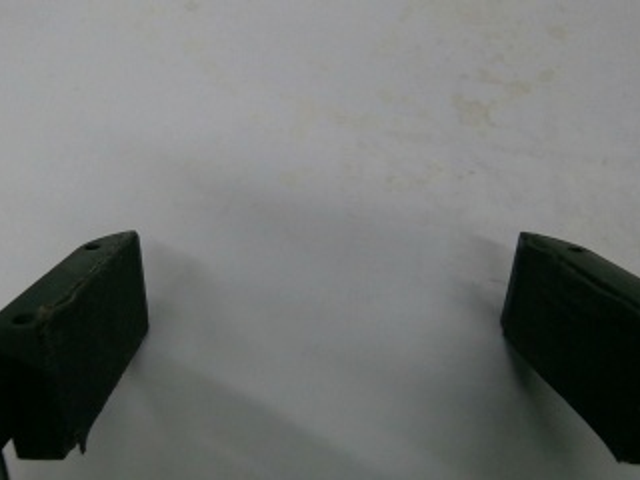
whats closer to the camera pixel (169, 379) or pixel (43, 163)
pixel (169, 379)

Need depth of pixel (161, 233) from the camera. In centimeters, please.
13.2

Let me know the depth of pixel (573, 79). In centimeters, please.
16.2

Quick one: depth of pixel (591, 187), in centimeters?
14.4

